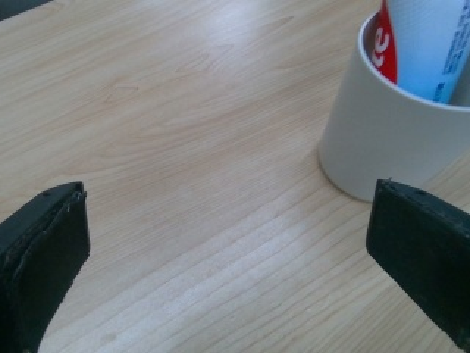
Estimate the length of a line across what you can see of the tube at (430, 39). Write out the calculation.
True size ≈ 4.4 cm
Edges: (378, 18), (468, 54)
Apparent size = √((468 − 378)² + (54 − 18)²) = 97 px
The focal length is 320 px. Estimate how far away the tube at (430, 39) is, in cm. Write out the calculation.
Depth = focal length × true size / apparent size = 320 × 4.4 / 97 = 14.5 cm
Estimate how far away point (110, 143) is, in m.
0.254
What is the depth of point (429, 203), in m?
0.075
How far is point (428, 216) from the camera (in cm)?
7.3
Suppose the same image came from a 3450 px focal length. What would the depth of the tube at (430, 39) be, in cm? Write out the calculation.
Depth = focal length × true size / apparent size = 3450 × 4.4 / 97 = 156.5 cm
